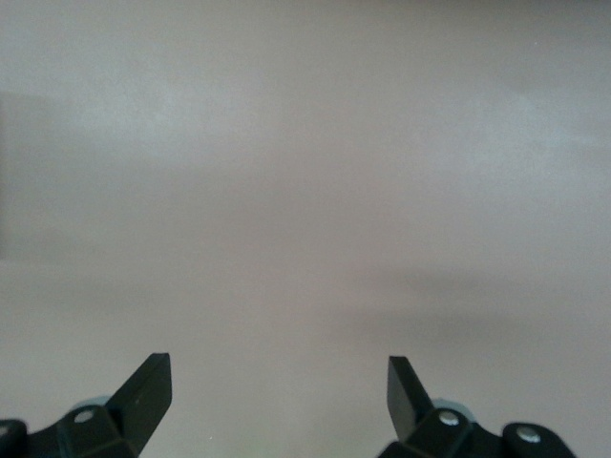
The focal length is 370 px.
the point at (30, 370) z distance from camera (inches)	24
range to the point at (564, 357) (inches)	25
the point at (333, 132) camera range (inches)	22
the point at (423, 118) distance to camera (inches)	22
d(the point at (30, 370), the point at (326, 333)) (inches)	19
viewer distance to the point at (24, 164) (inches)	22
the point at (326, 333) depth from viewpoint (inches)	24
depth reading for the point at (259, 14) (inches)	21
